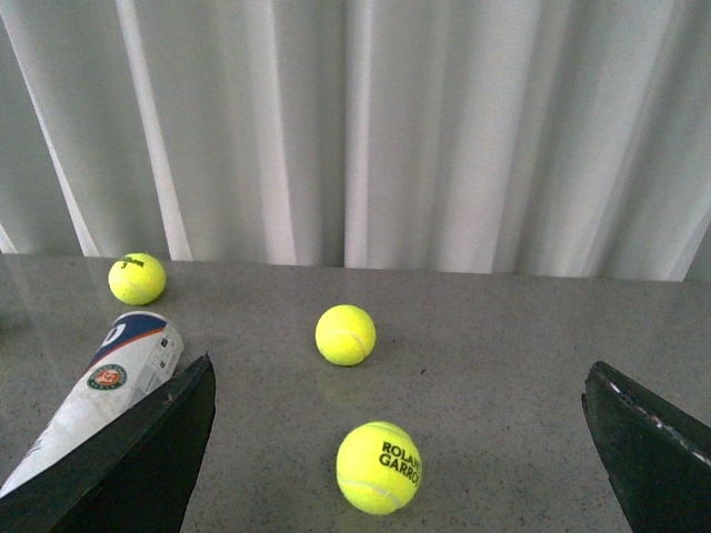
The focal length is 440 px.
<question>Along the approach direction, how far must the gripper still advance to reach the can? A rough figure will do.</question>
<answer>about 24 centimeters</answer>
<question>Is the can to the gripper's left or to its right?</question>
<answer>left</answer>
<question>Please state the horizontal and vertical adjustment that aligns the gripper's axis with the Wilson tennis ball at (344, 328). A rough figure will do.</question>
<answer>2 centimeters left and 23 centimeters down</answer>
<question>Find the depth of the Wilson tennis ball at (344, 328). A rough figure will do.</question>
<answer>about 48 centimeters</answer>
